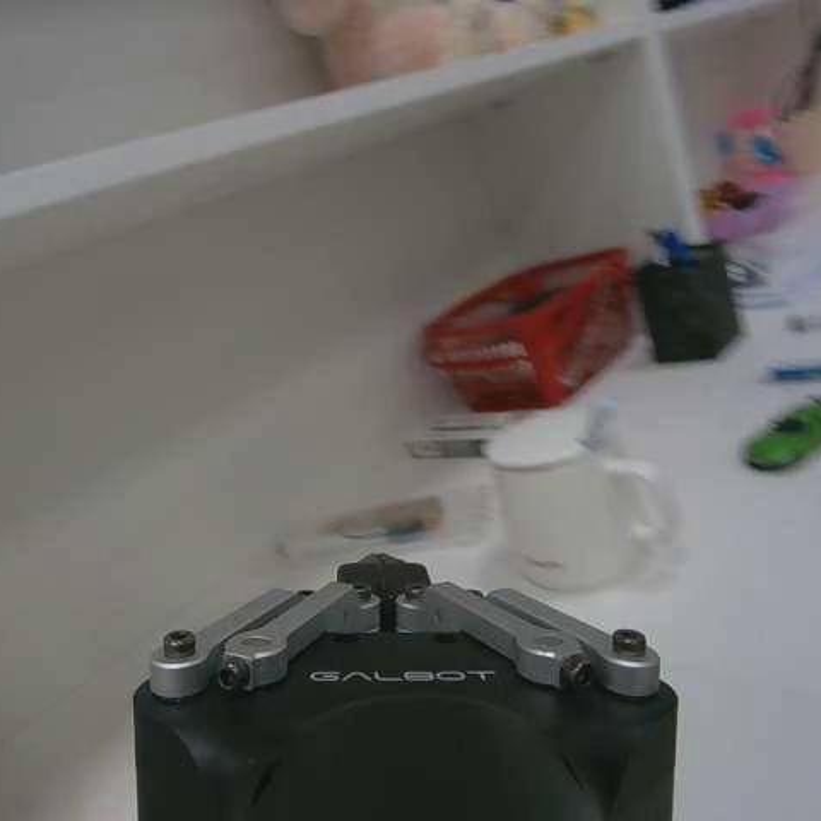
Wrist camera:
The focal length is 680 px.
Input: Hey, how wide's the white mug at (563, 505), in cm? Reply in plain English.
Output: Side to side, the width of the white mug at (563, 505) is about 10.2 cm.
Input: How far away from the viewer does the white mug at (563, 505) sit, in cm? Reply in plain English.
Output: The z-distance from the camera to the white mug at (563, 505) is 40.9 cm.
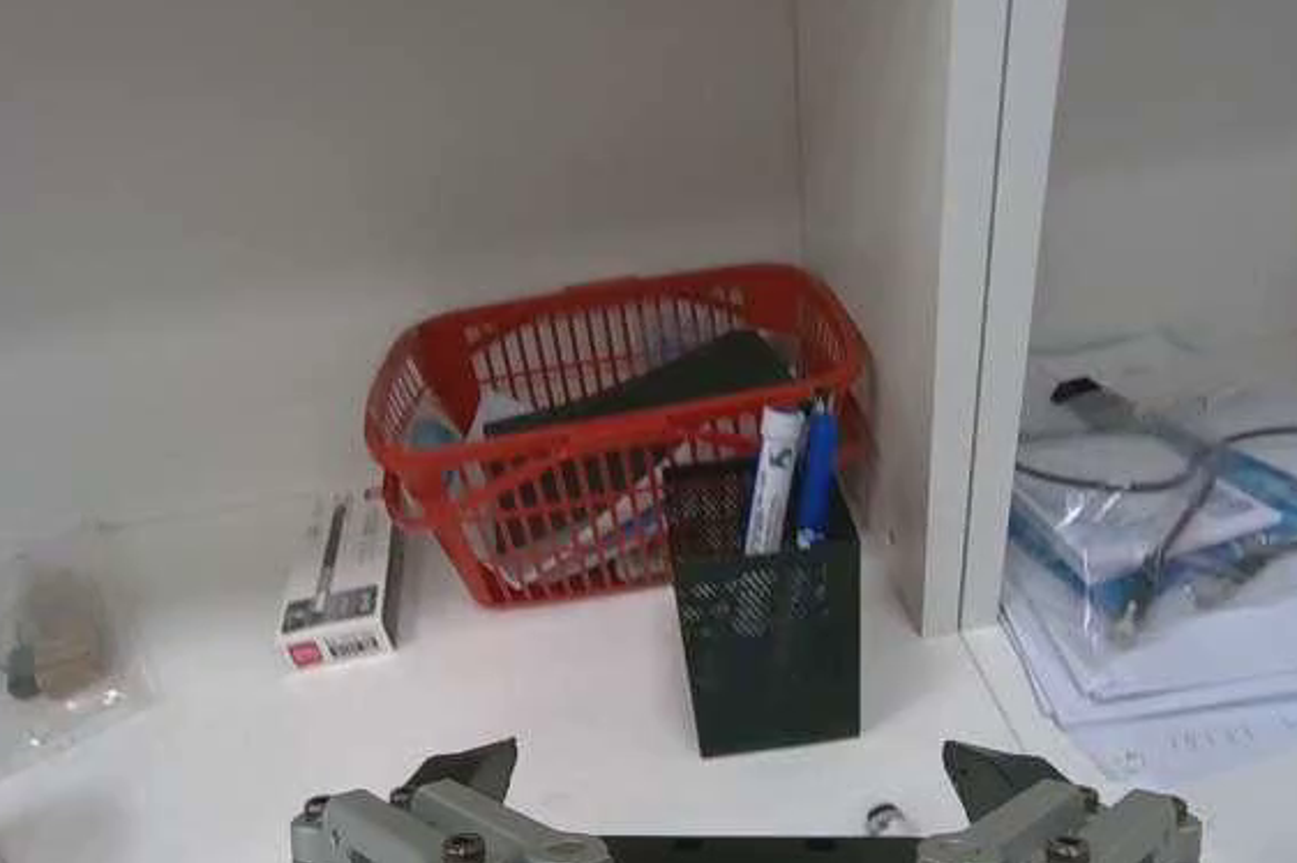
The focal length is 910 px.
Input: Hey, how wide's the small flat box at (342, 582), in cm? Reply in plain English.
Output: Side to side, the width of the small flat box at (342, 582) is about 6.3 cm.
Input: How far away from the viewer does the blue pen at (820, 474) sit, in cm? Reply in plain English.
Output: The z-distance from the camera to the blue pen at (820, 474) is 36.7 cm.
